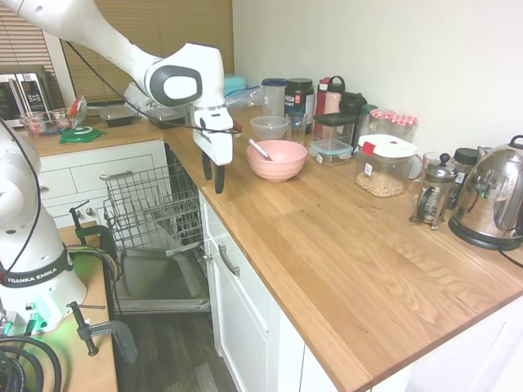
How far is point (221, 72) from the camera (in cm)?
72.0
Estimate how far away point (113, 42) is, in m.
0.669
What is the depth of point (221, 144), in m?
0.725
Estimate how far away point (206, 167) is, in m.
0.883
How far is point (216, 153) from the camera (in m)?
0.726
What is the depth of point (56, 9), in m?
0.512
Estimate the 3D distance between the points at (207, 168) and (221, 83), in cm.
24.8
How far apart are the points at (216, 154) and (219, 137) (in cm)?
4.0
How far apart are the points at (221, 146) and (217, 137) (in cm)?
2.2
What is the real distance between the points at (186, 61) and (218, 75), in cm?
7.6
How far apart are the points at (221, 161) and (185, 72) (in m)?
0.204
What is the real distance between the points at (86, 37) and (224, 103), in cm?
29.9
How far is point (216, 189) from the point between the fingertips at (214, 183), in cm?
4.8
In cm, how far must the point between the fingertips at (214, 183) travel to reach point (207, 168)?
5.0
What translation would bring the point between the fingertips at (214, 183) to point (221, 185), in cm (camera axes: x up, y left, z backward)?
-0.8, -2.6, 4.3
